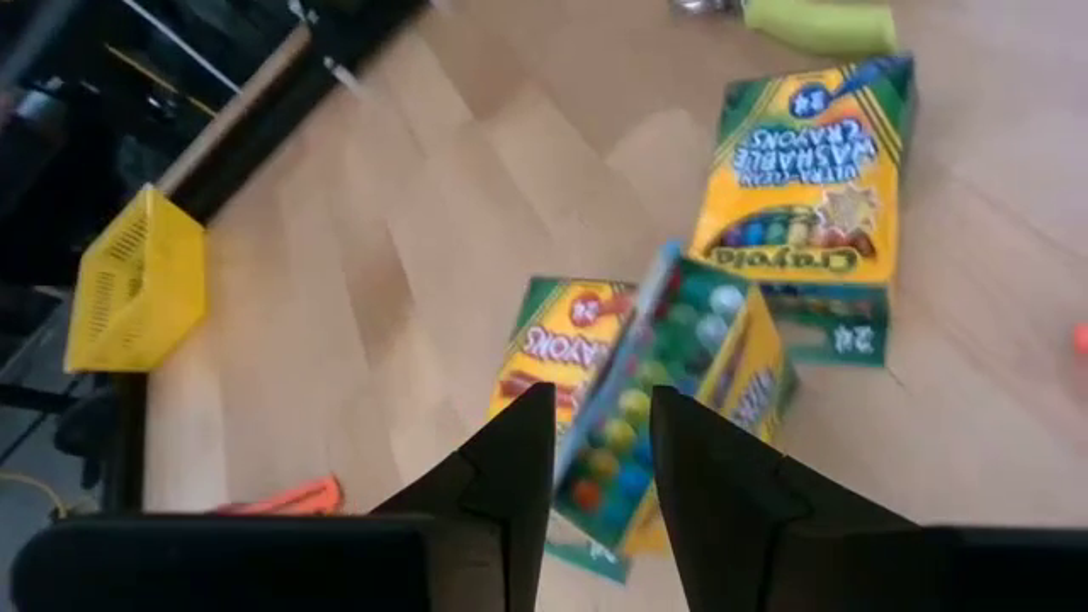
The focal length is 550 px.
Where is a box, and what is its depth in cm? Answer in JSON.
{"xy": [799, 218], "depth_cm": 20.5}
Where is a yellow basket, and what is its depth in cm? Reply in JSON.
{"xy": [138, 308], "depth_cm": 44.1}
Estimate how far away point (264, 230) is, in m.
0.485
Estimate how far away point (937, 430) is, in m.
0.179
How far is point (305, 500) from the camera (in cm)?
30.5
